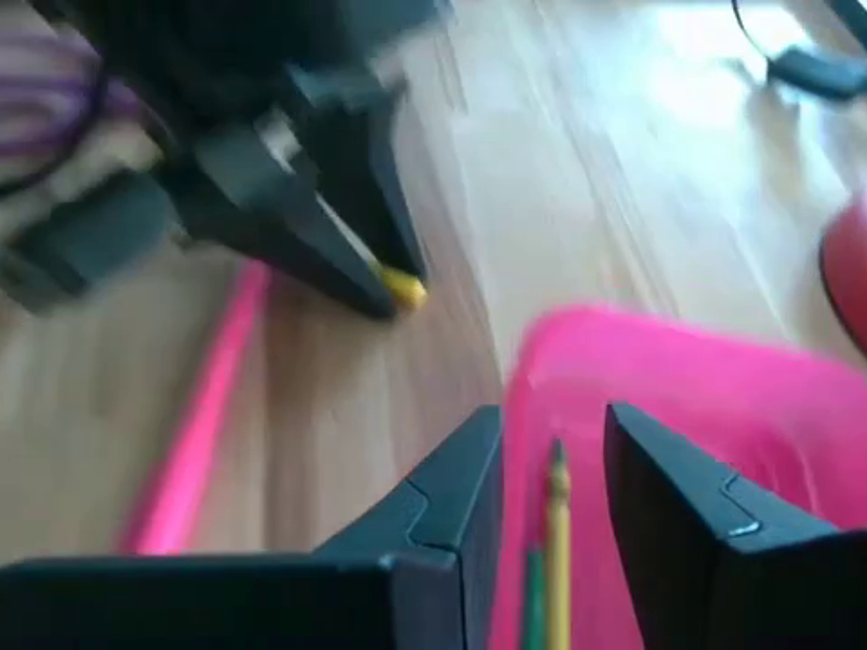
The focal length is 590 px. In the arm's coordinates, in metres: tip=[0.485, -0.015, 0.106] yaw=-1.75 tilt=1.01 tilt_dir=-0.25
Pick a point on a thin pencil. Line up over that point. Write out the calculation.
Thin pencil: at (557, 524)
Where the gripper would land: (489, 572)
Gap right in the image: about 0.021 m
Gap up in the image: about 0.014 m
Image right, in the arm's axes = (cos(yaw), sin(yaw)) = (cos(-1.75), sin(-1.75)) = (-0.178, -0.984)
Image up, in the arm's axes = (-sin(yaw), cos(yaw)) = (0.984, -0.178)
Move = gap right * image right + gap up * image up = 0.021 * (-0.178, -0.984) + 0.014 * (0.984, -0.178) = (0.010, -0.023) m
New position = tip + move = (0.485, -0.015) + (0.010, -0.023) = (0.495, -0.038) m
Distance to move = sqrt(0.010^2 + (-0.023)^2) = 0.025 m
Lined up before the move (within 0.02 m)? 0.025 >= 0.02, so no
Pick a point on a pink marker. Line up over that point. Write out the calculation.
Pink marker: at (197, 427)
Where the gripper would land: (489, 572)
Gap right in the image: about -0.100 m
Gap up in the image: about 0.039 m
Image right, in the arm's axes = (cos(yaw), sin(yaw)) = (cos(-1.75), sin(-1.75)) = (-0.178, -0.984)
Image up, in the arm's axes = (-sin(yaw), cos(yaw)) = (0.984, -0.178)
Move = gap right * image right + gap up * image up = -0.100 * (-0.178, -0.984) + 0.039 * (0.984, -0.178) = (0.056, 0.091) m
New position = tip + move = (0.485, -0.015) + (0.056, 0.091) = (0.541, 0.076) m
Distance to move = sqrt(0.056^2 + 0.091^2) = 0.107 m
Lined up before the move (within 0.02 m)? 0.107 >= 0.02, so no
